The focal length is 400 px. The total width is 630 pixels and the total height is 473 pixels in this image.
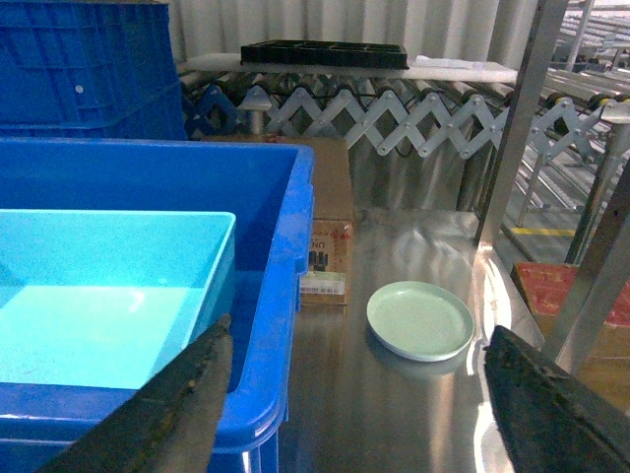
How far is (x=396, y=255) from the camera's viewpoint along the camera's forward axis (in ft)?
3.063

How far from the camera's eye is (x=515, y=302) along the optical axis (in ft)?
2.641

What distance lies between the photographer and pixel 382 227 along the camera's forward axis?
1065mm

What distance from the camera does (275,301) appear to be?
0.218 m

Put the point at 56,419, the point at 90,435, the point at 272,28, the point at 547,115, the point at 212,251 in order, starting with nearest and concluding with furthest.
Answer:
the point at 90,435 < the point at 56,419 < the point at 212,251 < the point at 547,115 < the point at 272,28

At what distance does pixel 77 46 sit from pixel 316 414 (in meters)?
0.609

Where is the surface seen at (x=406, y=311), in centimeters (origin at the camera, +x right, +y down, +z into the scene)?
(16.0, 12.9, 75.5)

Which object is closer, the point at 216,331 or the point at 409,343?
the point at 216,331

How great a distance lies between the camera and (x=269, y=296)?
221 millimetres

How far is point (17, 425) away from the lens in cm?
15.0

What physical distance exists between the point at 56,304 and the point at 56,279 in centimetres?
3.8

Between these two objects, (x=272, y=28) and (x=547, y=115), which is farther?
(x=272, y=28)

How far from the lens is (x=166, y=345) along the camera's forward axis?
1.386 feet

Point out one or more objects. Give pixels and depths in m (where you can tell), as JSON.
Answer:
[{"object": "steel table", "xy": [394, 415], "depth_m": 0.566}, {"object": "pale green plate", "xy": [420, 320], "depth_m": 0.737}, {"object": "tub", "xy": [107, 287], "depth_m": 0.497}, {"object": "cardboard box", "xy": [326, 236], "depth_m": 0.700}, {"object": "black tray", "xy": [324, 51]}, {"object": "accordion roller conveyor", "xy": [394, 118], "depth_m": 1.209}]

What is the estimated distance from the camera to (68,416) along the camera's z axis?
15.0cm

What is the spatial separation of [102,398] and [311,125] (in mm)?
1112

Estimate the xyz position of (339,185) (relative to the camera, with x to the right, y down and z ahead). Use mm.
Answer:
(35, -122, 819)

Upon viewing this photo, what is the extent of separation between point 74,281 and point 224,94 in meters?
0.827
